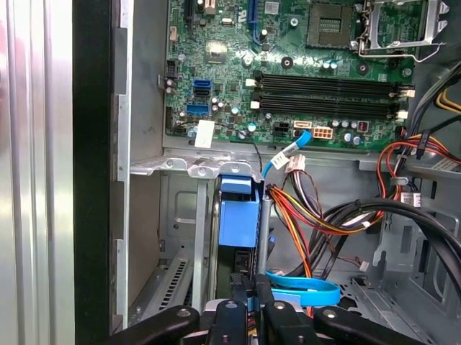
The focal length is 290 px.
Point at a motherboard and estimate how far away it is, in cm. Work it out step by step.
Position in the image: (272, 70)
Opposite edges: (166, 64), (411, 77)
Size in the image = sqrt((411 - 166)**2 + (77 - 64)**2) = 245 px
Real size ~ 24.3 cm
Distance = focal length * real size / size in the image = 290 * 24.3 / 245 = 28.8 cm
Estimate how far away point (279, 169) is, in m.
0.305
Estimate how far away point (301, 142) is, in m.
0.244
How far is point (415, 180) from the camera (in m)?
0.265
